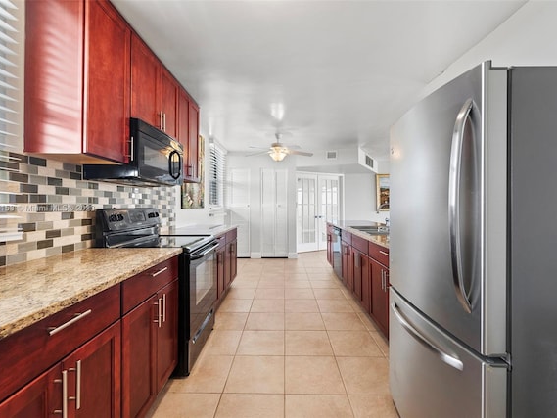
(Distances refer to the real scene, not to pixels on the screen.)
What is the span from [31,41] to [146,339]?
1605mm

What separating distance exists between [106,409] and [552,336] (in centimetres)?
165

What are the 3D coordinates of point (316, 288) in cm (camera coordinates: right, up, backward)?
(56, -115, -393)

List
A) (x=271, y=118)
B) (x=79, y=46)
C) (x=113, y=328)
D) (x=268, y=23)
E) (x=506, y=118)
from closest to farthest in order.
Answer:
(x=506, y=118) < (x=113, y=328) < (x=79, y=46) < (x=268, y=23) < (x=271, y=118)

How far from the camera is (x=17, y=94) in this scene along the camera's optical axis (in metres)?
1.35

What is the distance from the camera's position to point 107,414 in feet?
3.62

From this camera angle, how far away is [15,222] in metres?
1.34

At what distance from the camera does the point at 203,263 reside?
221cm

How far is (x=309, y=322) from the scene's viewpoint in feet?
9.09

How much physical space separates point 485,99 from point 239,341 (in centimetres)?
238

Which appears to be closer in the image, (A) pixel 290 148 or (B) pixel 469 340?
(B) pixel 469 340

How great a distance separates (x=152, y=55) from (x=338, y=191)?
18.8 ft

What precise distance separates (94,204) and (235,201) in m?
4.26

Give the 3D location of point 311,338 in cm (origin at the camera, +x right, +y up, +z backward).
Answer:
(30, -116, -243)

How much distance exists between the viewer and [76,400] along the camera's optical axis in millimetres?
921

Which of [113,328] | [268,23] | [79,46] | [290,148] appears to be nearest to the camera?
[113,328]

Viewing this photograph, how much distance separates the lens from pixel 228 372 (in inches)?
76.9

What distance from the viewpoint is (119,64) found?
1.69 metres

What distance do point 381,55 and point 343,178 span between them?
5132mm

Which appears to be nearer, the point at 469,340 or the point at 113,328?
the point at 469,340

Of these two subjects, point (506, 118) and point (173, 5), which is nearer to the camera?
point (506, 118)

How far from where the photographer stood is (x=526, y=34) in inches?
62.2

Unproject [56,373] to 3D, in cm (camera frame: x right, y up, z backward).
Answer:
(-69, -51, -86)
